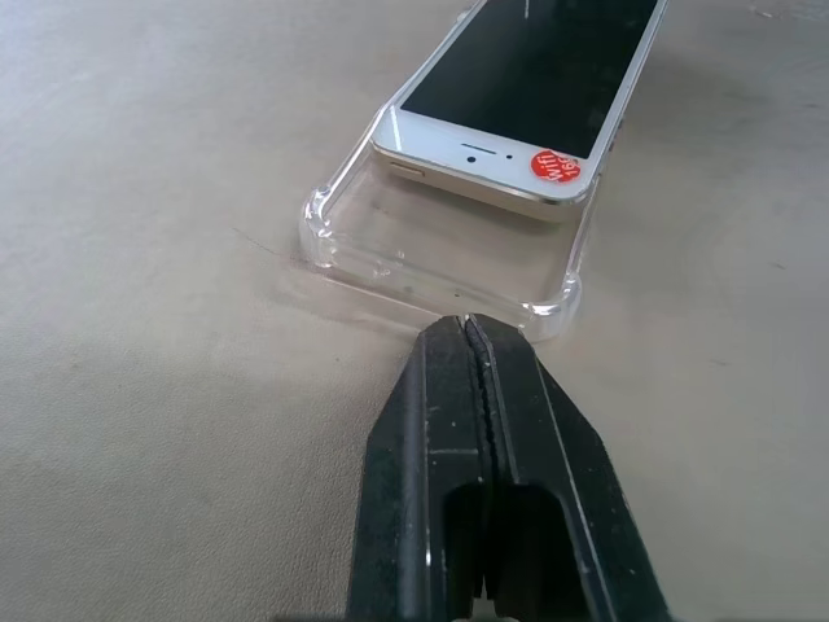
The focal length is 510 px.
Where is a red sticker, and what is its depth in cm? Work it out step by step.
Pixel: (560, 169)
Endpoints: (532, 158), (577, 176)
Apparent span = sqrt((577 - 532)**2 + (176 - 158)**2) = 48 px
Physical span ~ 1.1 cm
Depth = focal length * physical span / apparent span = 510 * 1.1 / 48 = 11.7 cm
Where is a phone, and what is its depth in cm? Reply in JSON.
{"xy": [508, 117], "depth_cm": 12.4}
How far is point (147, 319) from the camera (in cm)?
10.5
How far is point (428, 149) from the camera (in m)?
0.118
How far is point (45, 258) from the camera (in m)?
0.114
